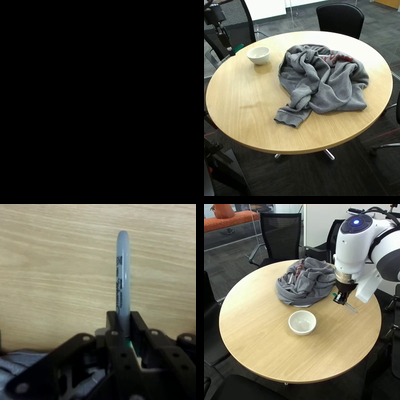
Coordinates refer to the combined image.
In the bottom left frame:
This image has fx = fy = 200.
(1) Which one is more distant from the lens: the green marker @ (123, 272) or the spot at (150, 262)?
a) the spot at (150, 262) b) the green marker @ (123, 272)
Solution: a) the spot at (150, 262)
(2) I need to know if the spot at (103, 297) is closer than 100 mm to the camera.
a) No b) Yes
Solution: a) No
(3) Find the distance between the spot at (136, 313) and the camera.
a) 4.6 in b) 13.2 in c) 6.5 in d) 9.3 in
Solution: c) 6.5 in
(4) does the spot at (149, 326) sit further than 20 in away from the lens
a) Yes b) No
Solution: b) No
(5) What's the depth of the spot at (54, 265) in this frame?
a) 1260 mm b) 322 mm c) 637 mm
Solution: b) 322 mm
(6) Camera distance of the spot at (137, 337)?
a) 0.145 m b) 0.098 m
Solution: a) 0.145 m
